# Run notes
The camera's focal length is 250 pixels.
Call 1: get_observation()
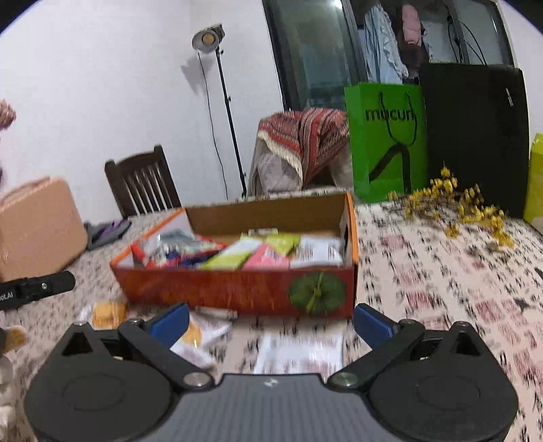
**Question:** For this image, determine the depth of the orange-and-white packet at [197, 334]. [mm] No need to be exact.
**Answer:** 254 millimeters

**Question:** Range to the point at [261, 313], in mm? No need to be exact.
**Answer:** 277 millimeters

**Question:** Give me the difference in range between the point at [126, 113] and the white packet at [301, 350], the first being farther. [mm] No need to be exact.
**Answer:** 721 millimeters

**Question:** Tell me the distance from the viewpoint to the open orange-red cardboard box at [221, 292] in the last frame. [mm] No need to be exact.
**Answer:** 274 millimeters

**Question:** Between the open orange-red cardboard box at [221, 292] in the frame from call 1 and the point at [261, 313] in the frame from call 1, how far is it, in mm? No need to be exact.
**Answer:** 52 millimeters

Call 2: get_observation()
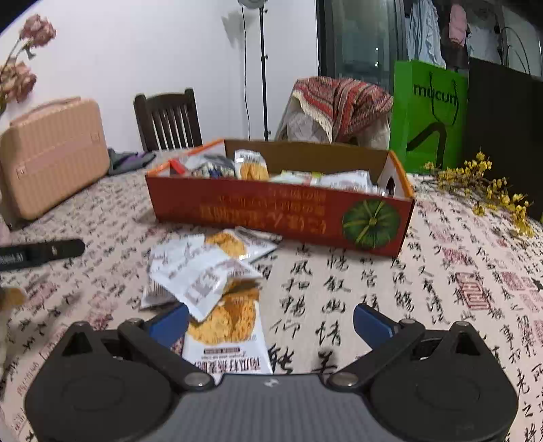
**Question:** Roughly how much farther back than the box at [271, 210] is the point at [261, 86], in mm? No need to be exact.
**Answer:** 1267 millimeters

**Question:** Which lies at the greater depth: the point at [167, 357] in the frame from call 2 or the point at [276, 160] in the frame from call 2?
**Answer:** the point at [276, 160] in the frame from call 2

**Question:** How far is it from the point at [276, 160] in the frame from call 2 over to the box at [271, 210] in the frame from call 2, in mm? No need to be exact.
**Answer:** 235 millimeters

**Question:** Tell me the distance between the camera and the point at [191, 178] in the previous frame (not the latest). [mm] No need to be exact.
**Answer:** 1560 millimeters

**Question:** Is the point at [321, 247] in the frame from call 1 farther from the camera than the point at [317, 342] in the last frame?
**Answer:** yes

